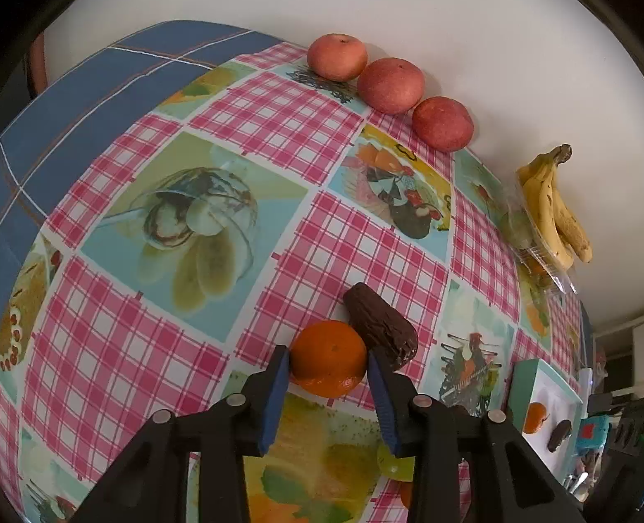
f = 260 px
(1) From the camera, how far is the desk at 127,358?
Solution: about 97 mm
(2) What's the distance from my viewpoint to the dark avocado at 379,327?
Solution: about 128 mm
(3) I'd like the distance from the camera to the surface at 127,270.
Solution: about 113 mm
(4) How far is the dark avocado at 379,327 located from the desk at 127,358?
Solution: about 137 mm
